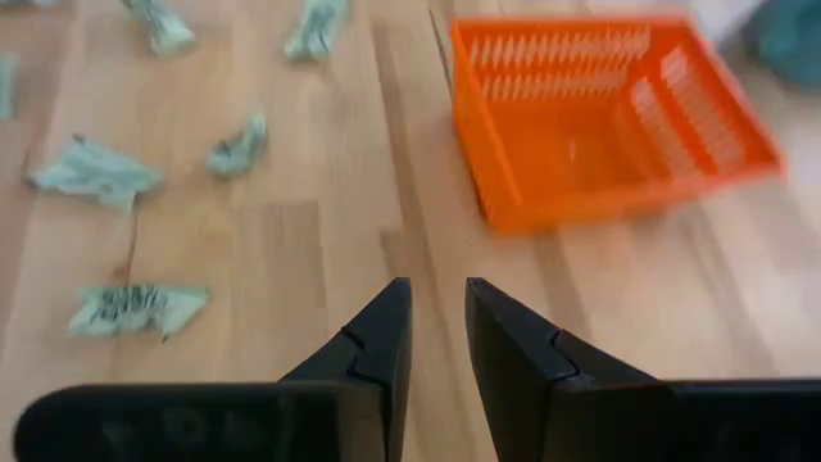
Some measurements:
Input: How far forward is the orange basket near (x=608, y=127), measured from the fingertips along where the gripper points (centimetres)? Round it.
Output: 18 cm.
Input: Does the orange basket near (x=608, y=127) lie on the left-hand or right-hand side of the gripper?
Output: Right.
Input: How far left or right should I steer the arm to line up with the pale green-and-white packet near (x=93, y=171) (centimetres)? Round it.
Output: Left by 17 cm.
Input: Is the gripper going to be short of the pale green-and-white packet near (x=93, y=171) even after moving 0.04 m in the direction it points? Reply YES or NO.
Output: YES.
